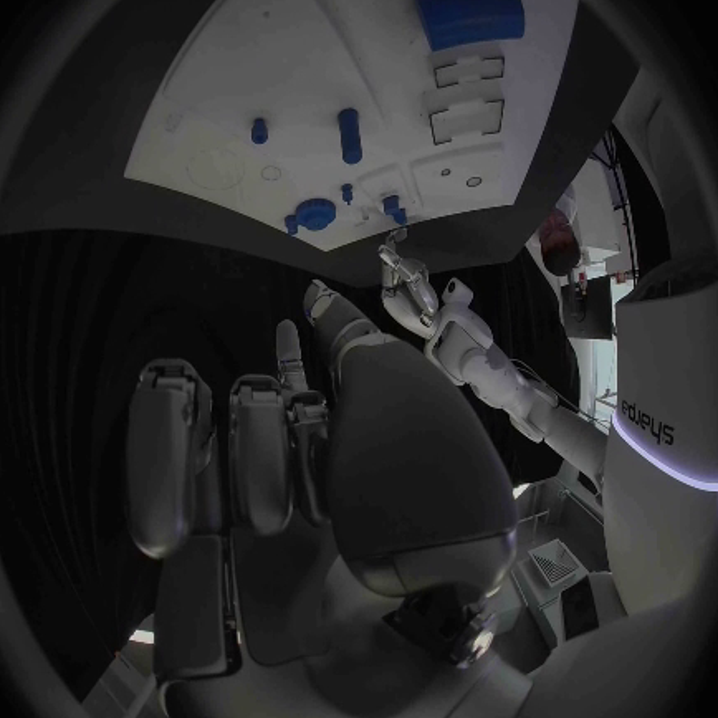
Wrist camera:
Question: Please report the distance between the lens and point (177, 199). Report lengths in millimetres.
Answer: Depth: 186 mm.

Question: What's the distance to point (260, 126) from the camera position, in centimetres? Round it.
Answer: 13 cm, roughly.

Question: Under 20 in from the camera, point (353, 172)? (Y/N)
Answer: Y.

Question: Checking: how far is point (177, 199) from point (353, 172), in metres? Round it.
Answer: ~0.22 m

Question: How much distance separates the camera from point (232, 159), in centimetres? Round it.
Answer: That's 17 cm.

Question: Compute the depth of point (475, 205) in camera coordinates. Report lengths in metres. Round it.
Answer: Approximately 0.33 m.

